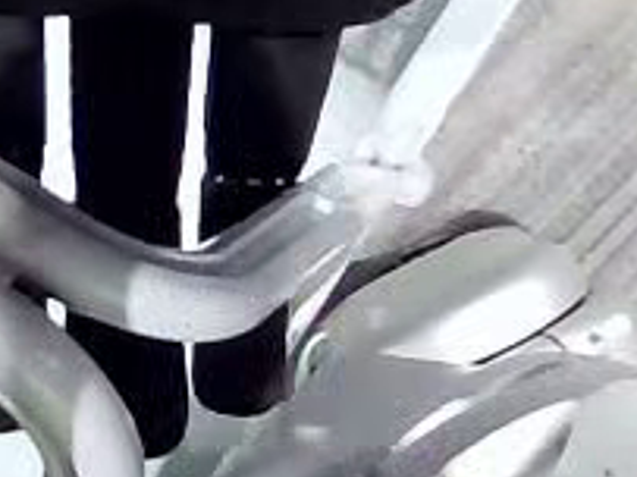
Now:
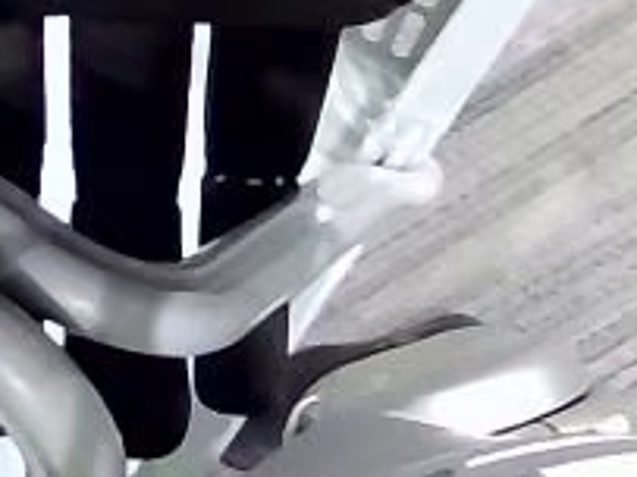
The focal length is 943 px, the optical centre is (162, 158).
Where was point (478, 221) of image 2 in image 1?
[458, 104]
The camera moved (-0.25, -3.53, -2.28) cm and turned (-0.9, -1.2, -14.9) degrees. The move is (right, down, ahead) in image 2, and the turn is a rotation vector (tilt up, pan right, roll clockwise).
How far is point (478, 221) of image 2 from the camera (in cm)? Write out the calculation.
In image 1: (458, 104)
Lens distortion: small
Corrected for the turn = (458, 104) rotated by (0.9, 1.2, 14.9) degrees = (486, 170)
Parallax in y = 170 − 221 = -51 px
Pixels from centre = 170 − 158 = 12 px
Depth = (focal length × move down − pixels from centre × move ahead) / parallax = (943 × (-3.53) − 12 × (-2.28)) / (-51) = (-3328.79 − (-27.36)) / (-51) = -3301.43 / (-51) = 64.7 cm
